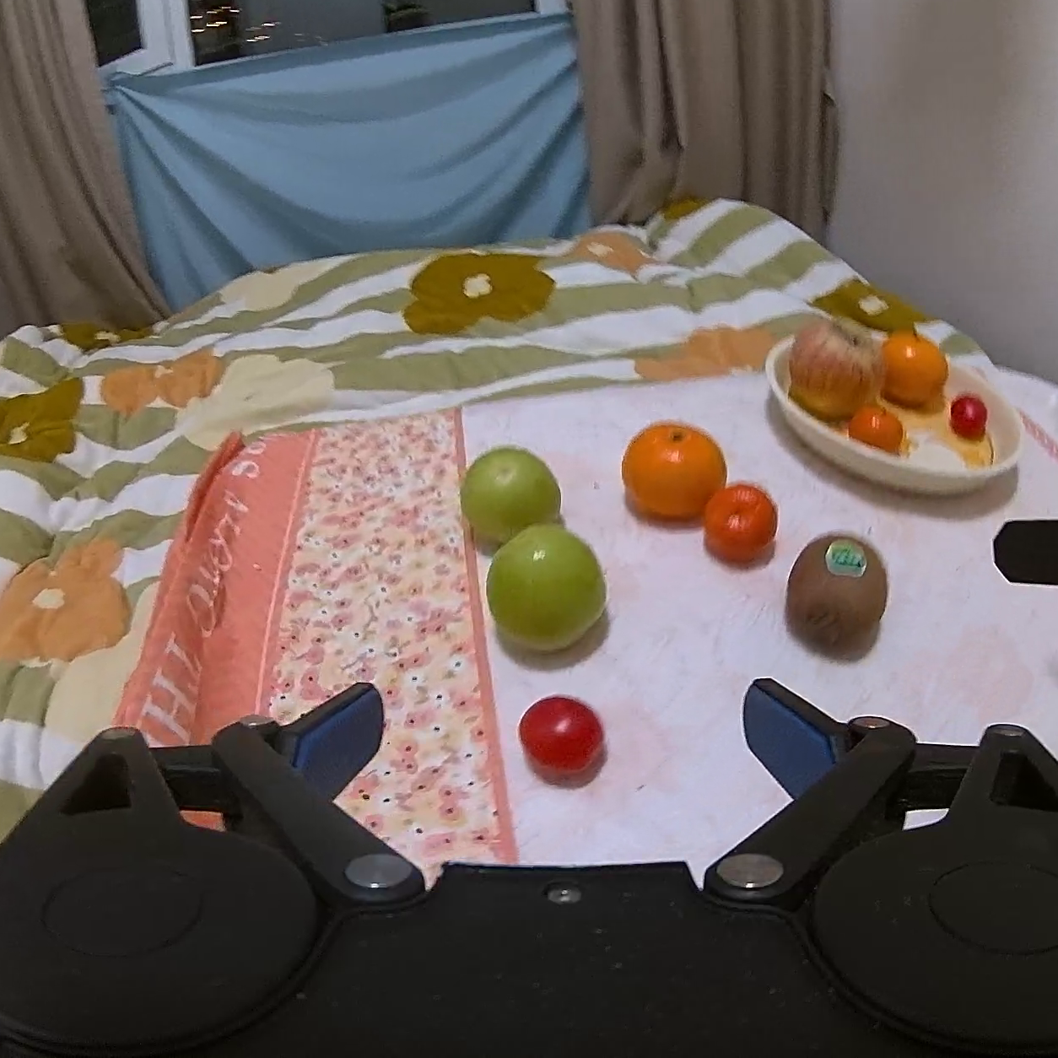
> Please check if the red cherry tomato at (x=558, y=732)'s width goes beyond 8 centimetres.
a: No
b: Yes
a
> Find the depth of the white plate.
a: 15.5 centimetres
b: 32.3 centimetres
b
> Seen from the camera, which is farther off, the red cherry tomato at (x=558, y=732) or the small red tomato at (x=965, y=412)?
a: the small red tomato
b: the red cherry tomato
a
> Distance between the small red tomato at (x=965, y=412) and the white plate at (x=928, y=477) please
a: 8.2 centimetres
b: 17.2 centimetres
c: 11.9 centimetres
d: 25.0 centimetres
c
